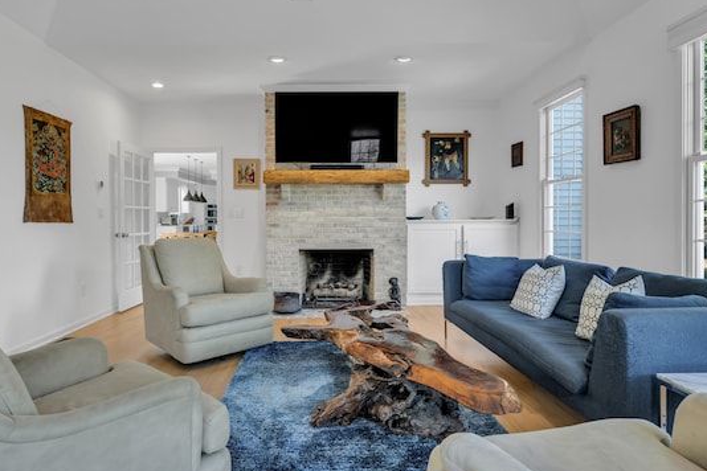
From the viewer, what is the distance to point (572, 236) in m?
4.26

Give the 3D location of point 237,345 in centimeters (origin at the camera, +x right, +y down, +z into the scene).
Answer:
(-86, 82, 315)

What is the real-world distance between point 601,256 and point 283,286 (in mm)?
3157

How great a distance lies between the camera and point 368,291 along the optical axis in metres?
5.20

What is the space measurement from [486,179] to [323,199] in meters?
2.19

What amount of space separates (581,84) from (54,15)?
4.52 meters

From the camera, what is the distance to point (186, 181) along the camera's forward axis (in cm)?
1225

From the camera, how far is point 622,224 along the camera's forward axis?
3.42 m

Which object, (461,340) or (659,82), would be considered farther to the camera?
(461,340)

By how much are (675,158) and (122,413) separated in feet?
11.2

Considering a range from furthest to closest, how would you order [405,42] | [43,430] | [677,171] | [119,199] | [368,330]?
[119,199], [405,42], [677,171], [368,330], [43,430]

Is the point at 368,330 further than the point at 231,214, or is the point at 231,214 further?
the point at 231,214

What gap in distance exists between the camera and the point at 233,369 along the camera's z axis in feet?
9.69

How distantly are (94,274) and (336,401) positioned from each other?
3.32m

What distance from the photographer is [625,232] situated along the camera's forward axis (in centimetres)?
339

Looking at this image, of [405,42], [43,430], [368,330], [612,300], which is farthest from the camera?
[405,42]

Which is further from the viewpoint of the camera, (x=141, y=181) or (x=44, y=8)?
(x=141, y=181)

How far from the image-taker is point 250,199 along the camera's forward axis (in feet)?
17.7

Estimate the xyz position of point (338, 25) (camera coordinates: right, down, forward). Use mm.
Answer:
(-136, -1804, 3612)

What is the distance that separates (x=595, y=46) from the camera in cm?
366

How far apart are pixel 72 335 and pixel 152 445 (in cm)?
330

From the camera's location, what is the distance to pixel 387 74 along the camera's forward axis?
4481 mm

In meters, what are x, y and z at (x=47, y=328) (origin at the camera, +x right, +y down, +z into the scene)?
(-2.62, 0.80, 3.54)
